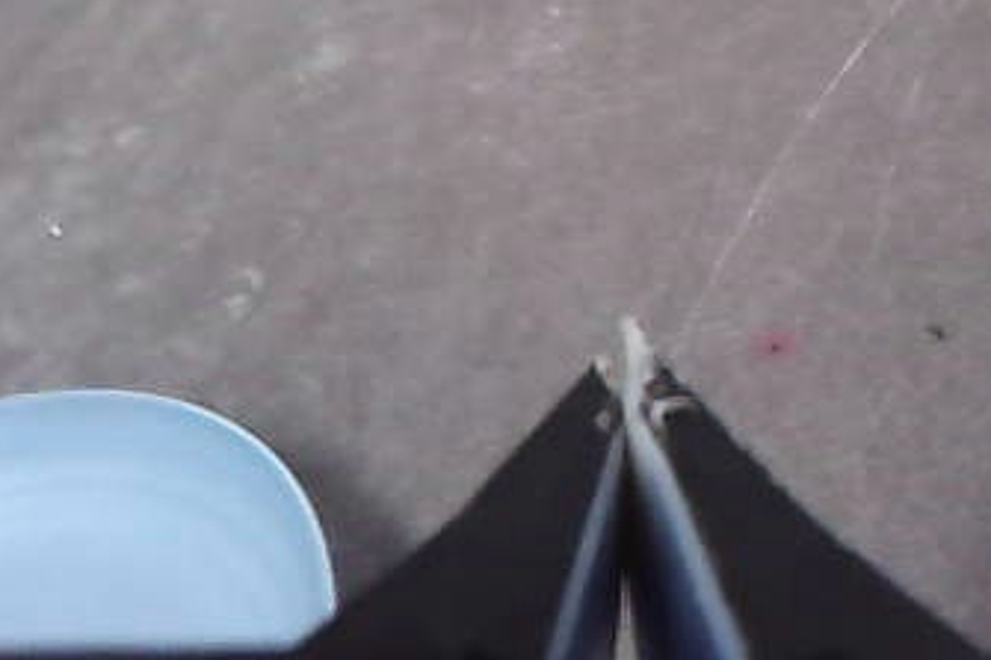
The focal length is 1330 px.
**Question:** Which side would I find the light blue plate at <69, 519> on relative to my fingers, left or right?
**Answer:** Hmm, left.

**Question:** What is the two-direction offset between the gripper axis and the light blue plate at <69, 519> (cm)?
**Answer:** It's 12.8 cm left and 12.0 cm down in the gripper's frame.

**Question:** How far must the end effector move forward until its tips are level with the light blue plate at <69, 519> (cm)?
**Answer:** It's 14.0 cm.

